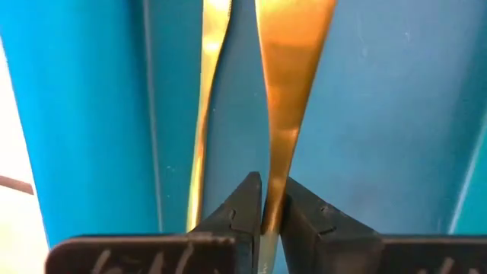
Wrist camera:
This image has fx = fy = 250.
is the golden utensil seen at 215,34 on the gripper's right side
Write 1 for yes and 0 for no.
0
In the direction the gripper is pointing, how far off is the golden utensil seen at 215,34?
around 3.5cm
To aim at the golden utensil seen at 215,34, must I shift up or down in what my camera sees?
up
